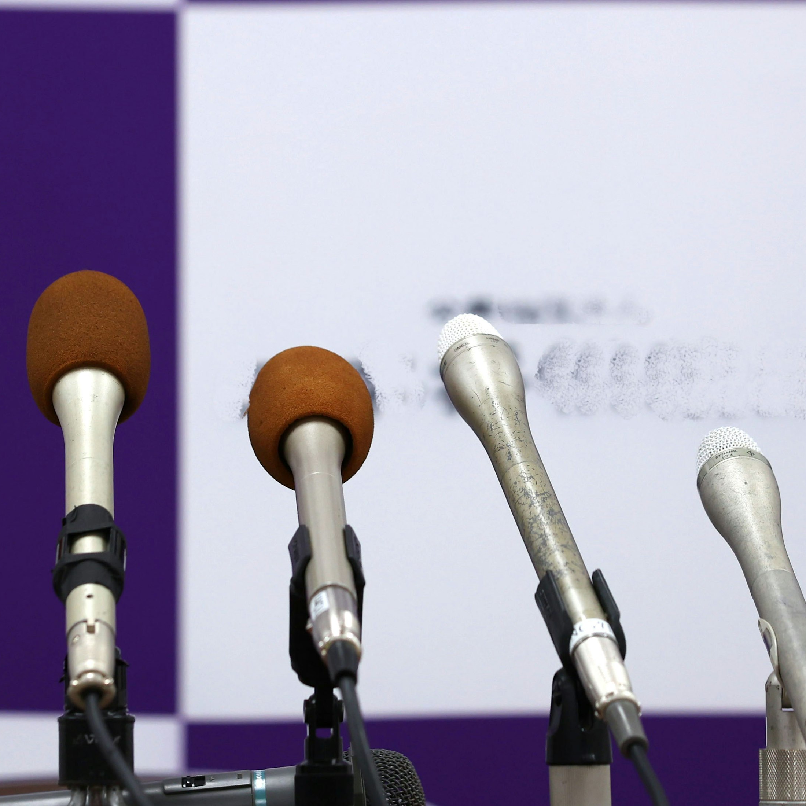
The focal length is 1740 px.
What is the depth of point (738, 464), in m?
0.70
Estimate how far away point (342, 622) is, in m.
0.62
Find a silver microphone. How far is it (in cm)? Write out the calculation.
Position in the image: (536, 508)
Edge pixels: (456, 318), (633, 740)
Apparent size = √((633 - 456)² + (740 - 318)²) = 458 px
Physical size ≈ 17.5 cm
Distance = focal length · physical size / apparent size = 1740 · 17.5 / 458 = 66.5 cm
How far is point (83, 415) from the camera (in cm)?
68.2
